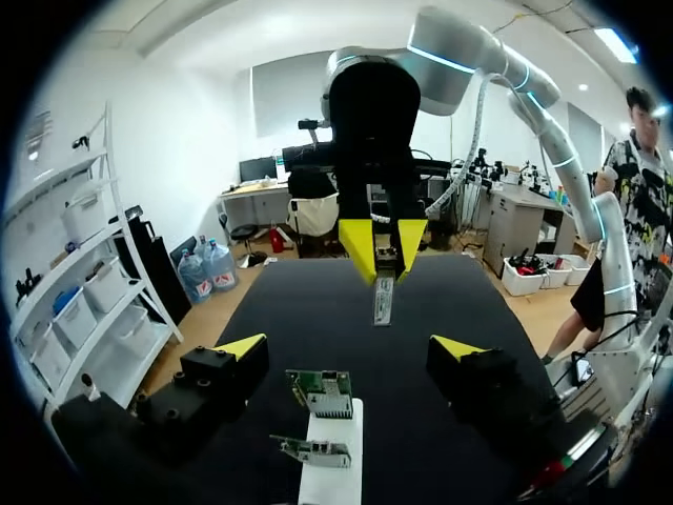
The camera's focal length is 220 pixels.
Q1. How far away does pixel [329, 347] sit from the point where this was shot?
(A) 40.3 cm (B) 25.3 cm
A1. (A)

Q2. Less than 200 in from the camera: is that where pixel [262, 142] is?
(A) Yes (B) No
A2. (A)

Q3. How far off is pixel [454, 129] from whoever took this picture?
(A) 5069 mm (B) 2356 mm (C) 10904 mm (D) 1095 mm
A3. (B)

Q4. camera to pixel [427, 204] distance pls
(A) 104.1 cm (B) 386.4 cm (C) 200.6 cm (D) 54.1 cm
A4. (C)

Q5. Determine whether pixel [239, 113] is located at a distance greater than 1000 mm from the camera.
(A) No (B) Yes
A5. (B)

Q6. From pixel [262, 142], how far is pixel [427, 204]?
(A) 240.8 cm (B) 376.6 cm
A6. (A)

